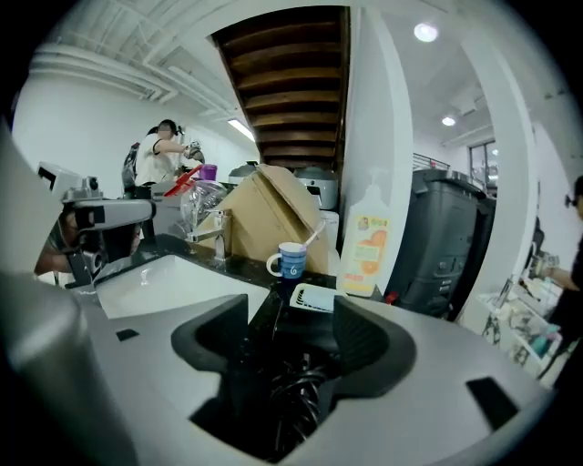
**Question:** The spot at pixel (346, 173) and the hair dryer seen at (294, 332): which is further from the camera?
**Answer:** spot at pixel (346, 173)

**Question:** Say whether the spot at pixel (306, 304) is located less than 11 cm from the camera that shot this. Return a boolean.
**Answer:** false

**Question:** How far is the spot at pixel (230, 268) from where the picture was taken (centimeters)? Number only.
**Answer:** 39.1

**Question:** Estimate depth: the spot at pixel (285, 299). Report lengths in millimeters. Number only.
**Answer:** 284

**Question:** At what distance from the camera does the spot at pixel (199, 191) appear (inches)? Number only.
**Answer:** 20.5

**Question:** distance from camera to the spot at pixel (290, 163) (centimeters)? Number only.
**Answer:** 237.8

